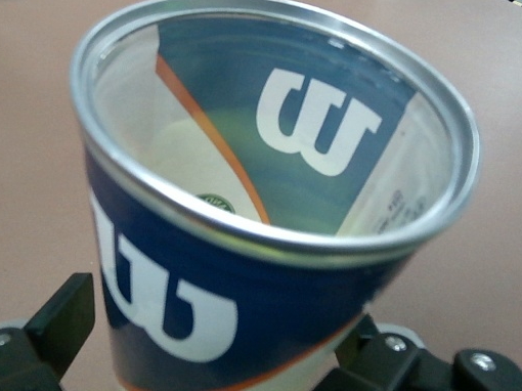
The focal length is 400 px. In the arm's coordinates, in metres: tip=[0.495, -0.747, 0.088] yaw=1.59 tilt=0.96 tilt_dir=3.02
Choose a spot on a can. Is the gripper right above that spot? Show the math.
Can: at (264, 208)
Where the gripper would land: (190, 378)
Offset right in the image ≈ 0.015 m
Offset up in the image ≈ 0.021 m
Image right, in the arm's axes = (cos(yaw), sin(yaw)) = (cos(1.59), sin(1.59)) = (-0.019, 1.000)
Image up, in the arm's axes = (-sin(yaw), cos(yaw)) = (-1.000, -0.019)
Move = offset right * image right + offset up * image up = 0.015 * (-0.019, 1.000) + 0.021 * (-1.000, -0.019) = (-0.021, 0.015) m
New position = tip + move = (0.495, -0.747) + (-0.021, 0.015) = (0.474, -0.732) m
Length of the move = sqrt((-0.021)^2 + 0.015^2) = 0.026 m
Lined up (within 0.02 m)? 0.026 >= 0.02, so no
